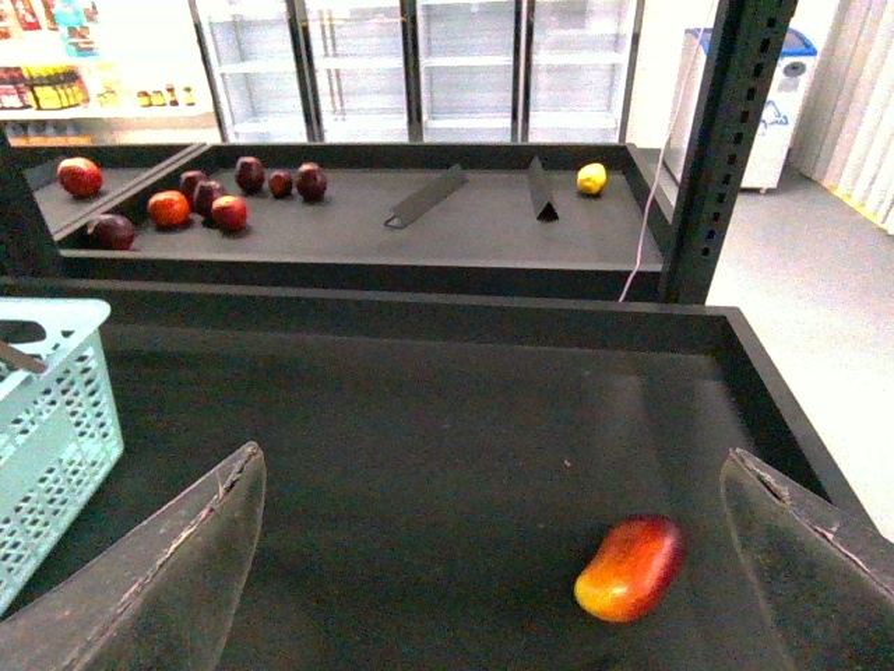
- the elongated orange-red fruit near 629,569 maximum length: 11.1 centimetres
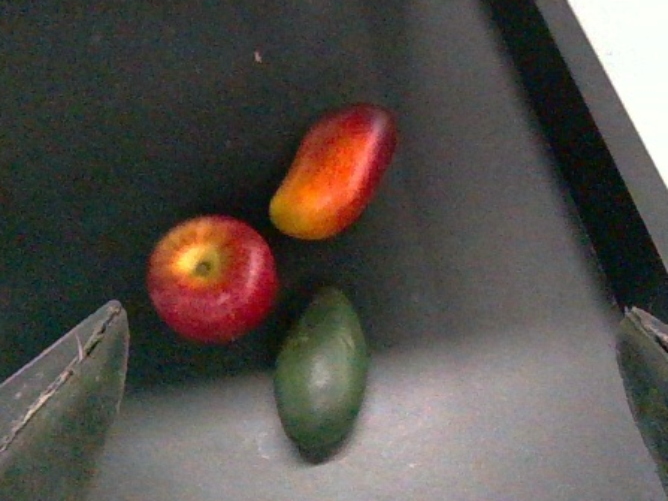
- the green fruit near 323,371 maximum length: 10.5 centimetres
